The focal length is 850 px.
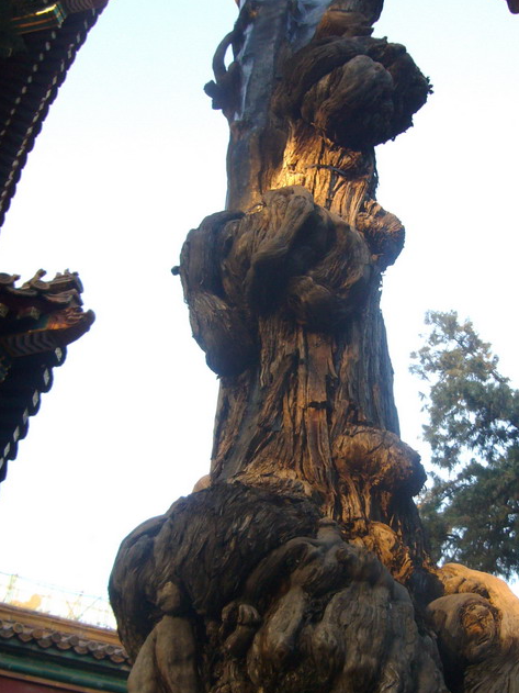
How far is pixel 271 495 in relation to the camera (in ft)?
8.07

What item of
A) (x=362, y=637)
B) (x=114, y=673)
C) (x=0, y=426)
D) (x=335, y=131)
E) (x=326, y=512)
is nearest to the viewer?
(x=362, y=637)

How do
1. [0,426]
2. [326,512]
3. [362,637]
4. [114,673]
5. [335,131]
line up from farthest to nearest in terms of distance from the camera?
[114,673] > [0,426] > [335,131] > [326,512] > [362,637]

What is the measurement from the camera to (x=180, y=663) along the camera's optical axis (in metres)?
2.35

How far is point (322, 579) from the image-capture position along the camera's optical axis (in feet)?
7.35

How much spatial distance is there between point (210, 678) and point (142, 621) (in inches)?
13.7

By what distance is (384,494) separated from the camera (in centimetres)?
275

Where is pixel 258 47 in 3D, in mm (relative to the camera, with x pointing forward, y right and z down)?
(4356, 1, -1466)

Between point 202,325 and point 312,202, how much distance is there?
1.98 ft

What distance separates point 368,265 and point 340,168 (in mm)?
628

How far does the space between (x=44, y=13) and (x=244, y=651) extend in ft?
24.6

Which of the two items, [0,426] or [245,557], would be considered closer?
[245,557]

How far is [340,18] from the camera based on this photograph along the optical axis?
3.97m

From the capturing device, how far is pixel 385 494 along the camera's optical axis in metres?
2.75

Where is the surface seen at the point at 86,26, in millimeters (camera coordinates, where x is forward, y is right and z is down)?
(9056, -1739, -3211)

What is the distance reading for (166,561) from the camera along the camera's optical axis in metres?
2.44

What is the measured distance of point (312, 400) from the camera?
293 cm

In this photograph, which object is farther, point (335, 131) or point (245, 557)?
point (335, 131)

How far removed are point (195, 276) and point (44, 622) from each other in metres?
11.3

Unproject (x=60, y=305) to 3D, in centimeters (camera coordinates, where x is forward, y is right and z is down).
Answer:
(479, -109, -22)

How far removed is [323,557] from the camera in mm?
2272

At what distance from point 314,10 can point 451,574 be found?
308 centimetres

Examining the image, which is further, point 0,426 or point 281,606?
point 0,426
